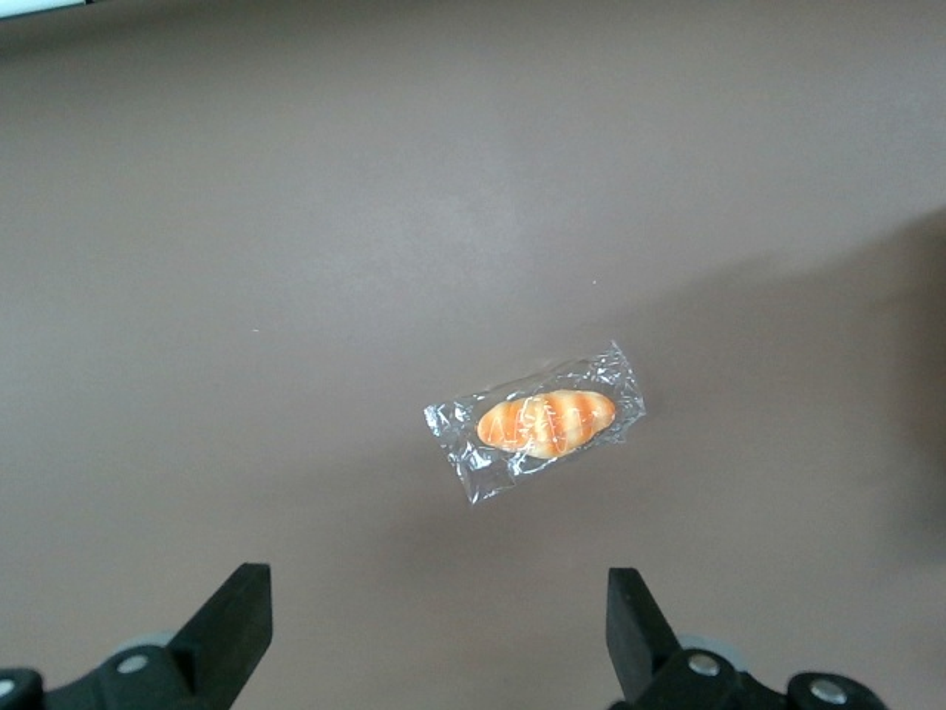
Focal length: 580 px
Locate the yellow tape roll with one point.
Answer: I can't spot any yellow tape roll.
